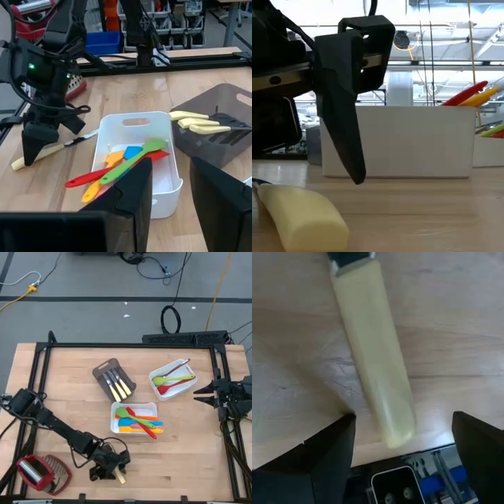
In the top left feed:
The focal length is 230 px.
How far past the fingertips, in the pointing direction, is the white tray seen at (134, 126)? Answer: Approximately 0.345m.
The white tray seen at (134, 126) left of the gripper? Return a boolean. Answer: True
